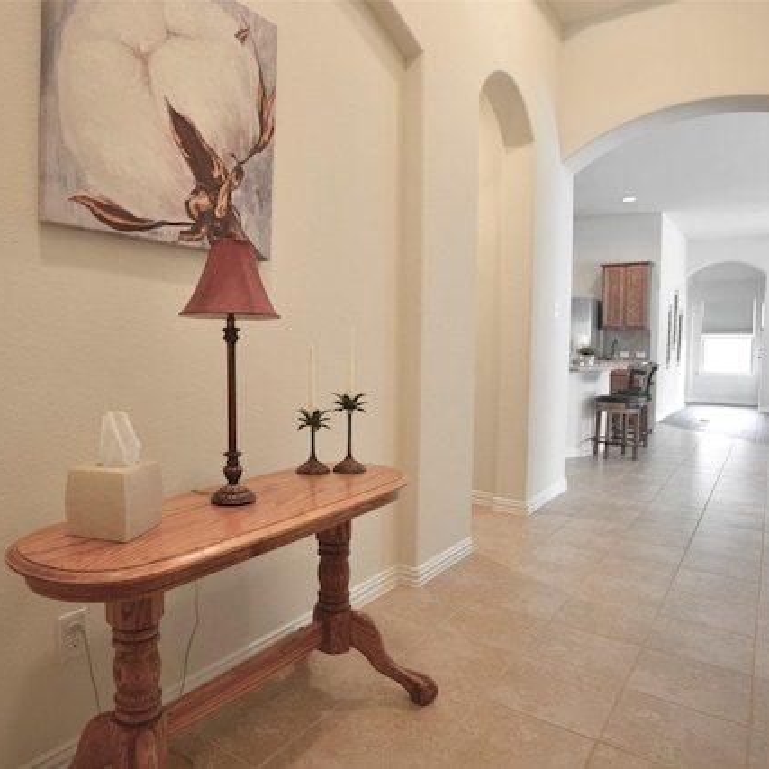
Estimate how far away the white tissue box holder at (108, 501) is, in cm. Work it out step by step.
Opposite edges: (64, 501), (162, 501)
Physical size ≈ 20.1 cm
Size in pixels = 162 − 64 = 98 px
Focal length ≈ 590 px
Depth = focal length × physical size ÷ size in pixels = 590 × 20.1 ÷ 98 = 121.0 cm
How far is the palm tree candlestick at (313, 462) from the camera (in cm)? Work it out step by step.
Opposite edges: (313, 408), (313, 475)
Physical size ≈ 21.4 cm
Size in pixels = 475 − 408 = 67 px
Depth = focal length × physical size ÷ size in pixels = 590 × 21.4 ÷ 67 = 188.4 cm
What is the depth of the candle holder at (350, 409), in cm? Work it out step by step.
Opposite edges: (350, 392), (350, 474)
Physical size ≈ 26.4 cm
Size in pixels = 474 − 392 = 82 px
Depth = focal length × physical size ÷ size in pixels = 590 × 26.4 ÷ 82 = 190.0 cm
